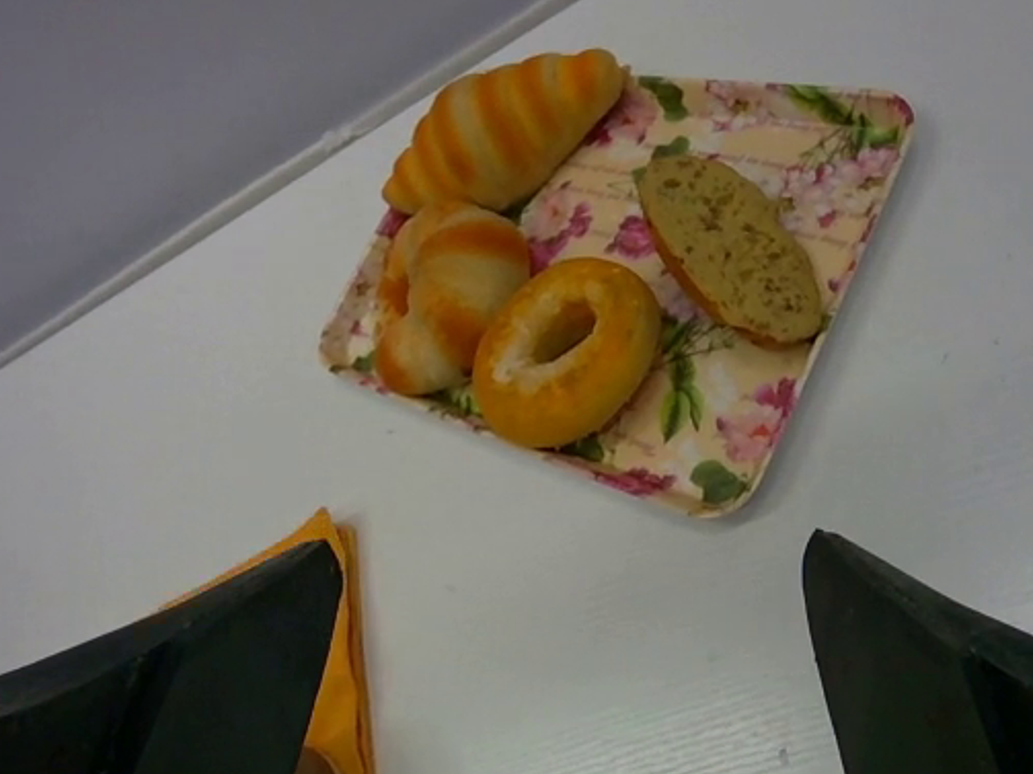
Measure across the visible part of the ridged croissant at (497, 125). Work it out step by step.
True size ≈ 7.2 cm
Endpoints: (451, 84), (552, 175)
Size in pixels = √((552 − 451)² + (175 − 84)²) = 136 px
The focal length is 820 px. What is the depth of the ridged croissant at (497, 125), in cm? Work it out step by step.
Depth = focal length × true size ÷ size in pixels = 820 × 7.2 ÷ 136 = 43.4 cm
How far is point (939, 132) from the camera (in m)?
0.36
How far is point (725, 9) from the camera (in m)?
0.45
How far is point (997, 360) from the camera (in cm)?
31.4
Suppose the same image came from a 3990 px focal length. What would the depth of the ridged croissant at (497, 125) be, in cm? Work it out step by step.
Depth = focal length × true size ÷ size in pixels = 3990 × 7.2 ÷ 136 = 211.2 cm
